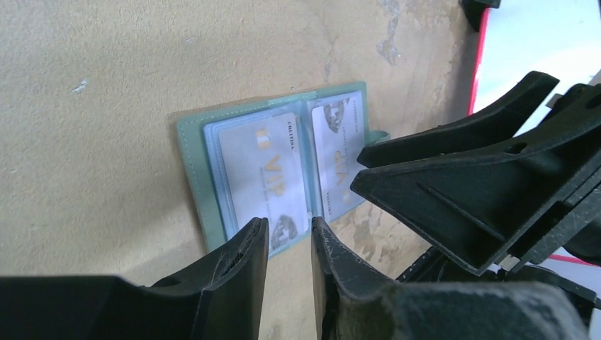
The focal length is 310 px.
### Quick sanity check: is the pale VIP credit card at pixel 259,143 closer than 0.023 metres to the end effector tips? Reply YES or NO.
NO.

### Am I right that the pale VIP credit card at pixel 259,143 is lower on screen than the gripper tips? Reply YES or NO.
NO.

